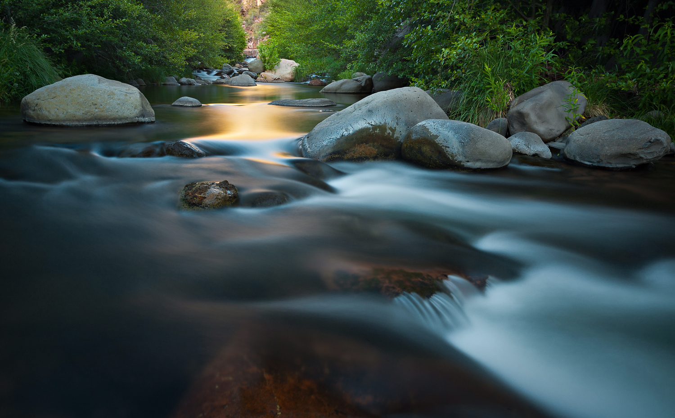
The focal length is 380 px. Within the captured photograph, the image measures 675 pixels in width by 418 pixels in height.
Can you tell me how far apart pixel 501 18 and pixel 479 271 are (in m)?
5.46

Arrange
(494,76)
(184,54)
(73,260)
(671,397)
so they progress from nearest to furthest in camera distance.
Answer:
(671,397), (73,260), (494,76), (184,54)

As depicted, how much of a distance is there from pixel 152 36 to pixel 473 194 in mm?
12184

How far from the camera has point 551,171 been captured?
15.1 ft

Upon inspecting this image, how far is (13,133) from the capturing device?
15.8 feet

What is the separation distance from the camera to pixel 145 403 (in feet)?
4.05

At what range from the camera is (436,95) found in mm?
7199

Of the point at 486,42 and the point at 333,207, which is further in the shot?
the point at 486,42

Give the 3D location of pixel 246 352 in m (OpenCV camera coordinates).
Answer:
(-0.34, 0.54, 1.44)

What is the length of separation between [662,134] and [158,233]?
5.33 m

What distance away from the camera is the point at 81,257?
7.22 ft

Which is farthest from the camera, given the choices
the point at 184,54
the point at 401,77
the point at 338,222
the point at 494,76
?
the point at 184,54

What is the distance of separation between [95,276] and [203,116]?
6.49 metres

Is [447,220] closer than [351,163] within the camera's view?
Yes

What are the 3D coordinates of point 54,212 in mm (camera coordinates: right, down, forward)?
(-2105, 23, 2857)

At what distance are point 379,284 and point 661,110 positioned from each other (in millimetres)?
5670

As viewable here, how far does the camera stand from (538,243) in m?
2.79

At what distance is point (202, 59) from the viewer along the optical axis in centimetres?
1952

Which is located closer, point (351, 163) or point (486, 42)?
point (351, 163)

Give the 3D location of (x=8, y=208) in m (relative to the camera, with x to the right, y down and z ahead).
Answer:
(-2.41, 0.00, 2.82)

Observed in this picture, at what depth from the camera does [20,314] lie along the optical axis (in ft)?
5.37

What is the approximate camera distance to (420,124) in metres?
4.62

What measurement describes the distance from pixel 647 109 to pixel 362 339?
6159 millimetres
